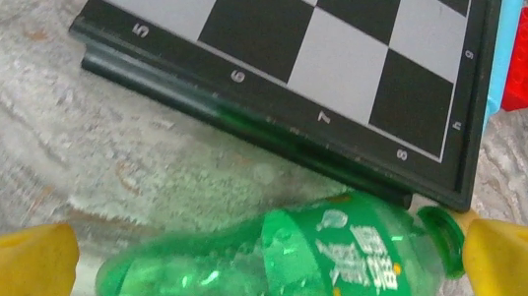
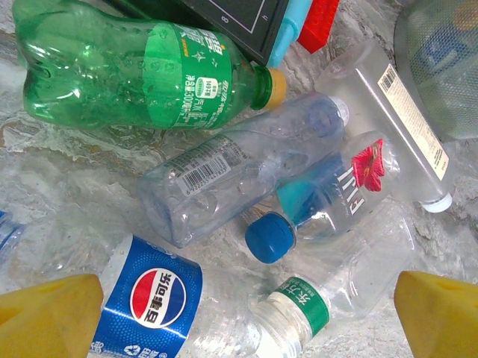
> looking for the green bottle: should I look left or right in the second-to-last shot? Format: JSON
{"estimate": "right"}
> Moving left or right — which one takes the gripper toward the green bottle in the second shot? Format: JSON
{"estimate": "left"}
